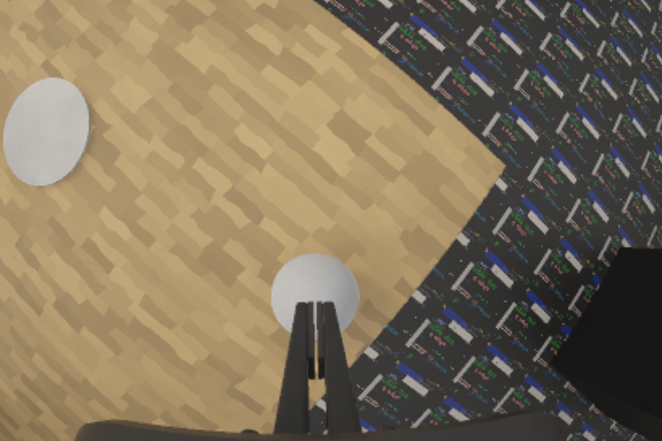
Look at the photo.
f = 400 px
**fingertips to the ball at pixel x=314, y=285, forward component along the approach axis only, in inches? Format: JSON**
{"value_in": 2.2}

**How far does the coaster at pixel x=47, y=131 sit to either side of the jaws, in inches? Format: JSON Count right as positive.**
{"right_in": -8.3}

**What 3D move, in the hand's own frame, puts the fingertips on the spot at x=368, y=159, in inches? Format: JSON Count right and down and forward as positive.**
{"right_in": 1.6, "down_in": -0.9, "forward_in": 5.6}

